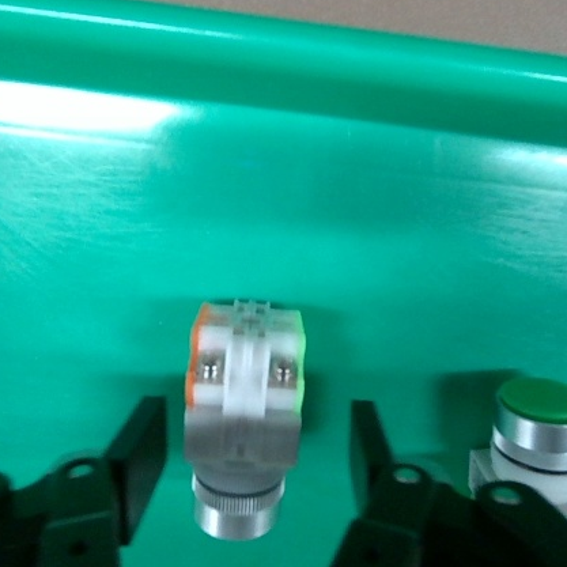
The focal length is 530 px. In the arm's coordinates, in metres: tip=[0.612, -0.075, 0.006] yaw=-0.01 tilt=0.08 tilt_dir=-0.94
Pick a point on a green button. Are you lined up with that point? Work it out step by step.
Green button: pixel (544, 400)
Where the gripper would land: (256, 445)
Error right in the picture ≈ 0.086 m
Error up in the picture ≈ 0.017 m
Picture right, in the arm's axes = (cos(yaw), sin(yaw)) = (cos(-0.01), sin(-0.01)) = (1.000, -0.010)
Picture up, in the arm's axes = (-sin(yaw), cos(yaw)) = (0.010, 1.000)
Move = error right * picture right + error up * picture up = 0.086 * (1.000, -0.010) + 0.017 * (0.010, 1.000) = (0.086, 0.016) m
Goal = tip + move = (0.612, -0.075) + (0.086, 0.016) = (0.698, -0.059) m
Distance to move = sqrt(0.086^2 + 0.016^2) = 0.087 m
Lined up (within 0.02 m)? 0.087 >= 0.02, so no
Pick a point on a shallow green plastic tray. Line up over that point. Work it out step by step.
Shallow green plastic tray: pixel (82, 166)
Where the gripper would land: (256, 445)
Error right in the picture ≈ -0.049 m
Error up in the picture ≈ 0.088 m
Picture right, in the arm's axes = (cos(yaw), sin(yaw)) = (cos(-0.01), sin(-0.01)) = (1.000, -0.010)
Picture up, in the arm's axes = (-sin(yaw), cos(yaw)) = (0.010, 1.000)
Move = error right * picture right + error up * picture up = -0.049 * (1.000, -0.010) + 0.088 * (0.010, 1.000) = (-0.048, 0.088) m
Goal = tip + move = (0.612, -0.075) + (-0.048, 0.088) = (0.564, 0.013) m
Distance to move = sqrt((-0.048)^2 + 0.088^2) = 0.100 m
Already lined up (within 0.02 m)? 0.100 >= 0.02, so no
